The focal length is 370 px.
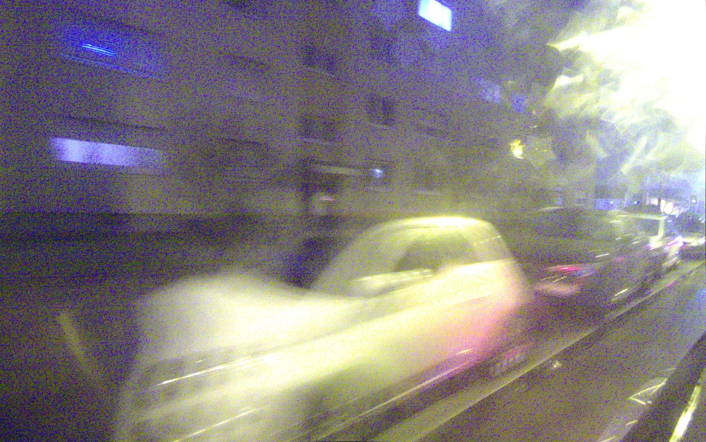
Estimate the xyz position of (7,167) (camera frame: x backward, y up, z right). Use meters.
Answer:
(-9.14, 1.19, -8.54)

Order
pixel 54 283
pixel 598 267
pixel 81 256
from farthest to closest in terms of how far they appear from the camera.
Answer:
1. pixel 81 256
2. pixel 54 283
3. pixel 598 267

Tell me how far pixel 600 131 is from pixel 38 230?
37335mm

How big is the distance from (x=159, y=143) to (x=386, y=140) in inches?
369

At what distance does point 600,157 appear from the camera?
103 feet

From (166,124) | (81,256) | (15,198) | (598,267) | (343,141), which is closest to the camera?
(598,267)

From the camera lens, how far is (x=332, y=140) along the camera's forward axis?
1546 cm

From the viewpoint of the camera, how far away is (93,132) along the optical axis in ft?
33.6

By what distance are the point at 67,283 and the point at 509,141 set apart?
75.7 feet

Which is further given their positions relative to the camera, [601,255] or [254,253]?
[601,255]

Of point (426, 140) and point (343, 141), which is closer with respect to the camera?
point (343, 141)

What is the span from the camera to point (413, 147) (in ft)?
58.2

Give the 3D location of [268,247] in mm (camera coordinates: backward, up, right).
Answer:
(-3236, -261, -706)

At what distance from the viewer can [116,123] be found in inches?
417

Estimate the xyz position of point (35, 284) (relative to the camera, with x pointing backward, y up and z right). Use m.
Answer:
(-5.45, -0.97, -4.68)

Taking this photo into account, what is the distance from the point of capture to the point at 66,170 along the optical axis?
986cm

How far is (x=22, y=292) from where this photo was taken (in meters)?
5.00

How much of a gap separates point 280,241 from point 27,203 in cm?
980

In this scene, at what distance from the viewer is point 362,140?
1582 centimetres

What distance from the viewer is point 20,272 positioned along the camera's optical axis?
18.8ft

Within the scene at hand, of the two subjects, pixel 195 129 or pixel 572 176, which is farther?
pixel 572 176

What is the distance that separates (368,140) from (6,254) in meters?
12.4

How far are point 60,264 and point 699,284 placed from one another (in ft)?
42.2
